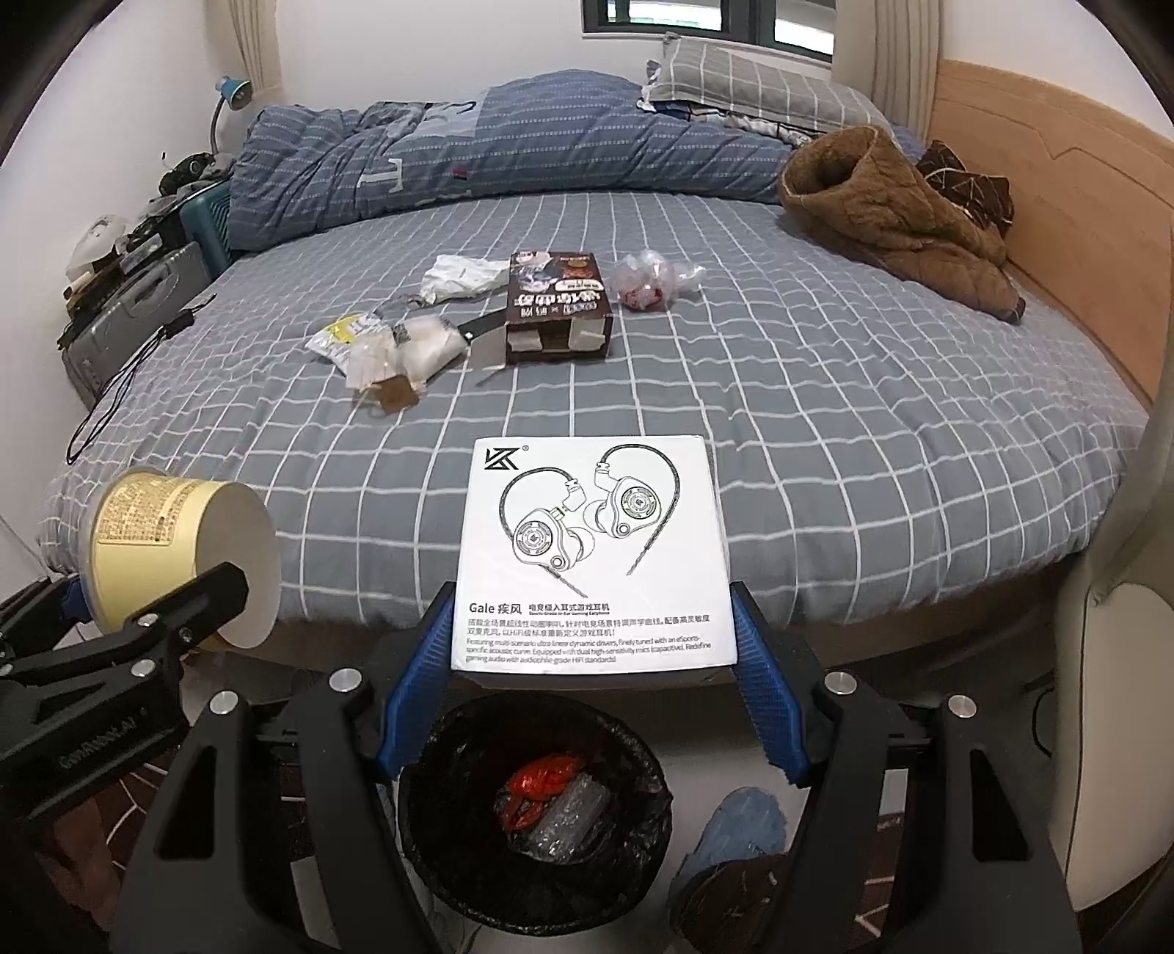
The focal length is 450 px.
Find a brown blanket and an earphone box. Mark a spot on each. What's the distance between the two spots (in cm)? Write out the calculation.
Brown blanket: at (850, 187), depth ≈ 53.6 cm
Earphone box: at (593, 574), depth ≈ 11.1 cm
Difference in the image plane ≈ 64.3 cm
Depth difference = 53.6 − 11.1 = 42.5 cm
Distance = √(difference in the image plane² + depth difference²) = √(64.3² + 42.5²) = 77.1 cm
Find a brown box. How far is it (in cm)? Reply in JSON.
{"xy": [556, 296], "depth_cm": 37.9}
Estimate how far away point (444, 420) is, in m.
0.336
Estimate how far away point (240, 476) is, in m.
0.298
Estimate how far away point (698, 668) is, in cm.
9.9
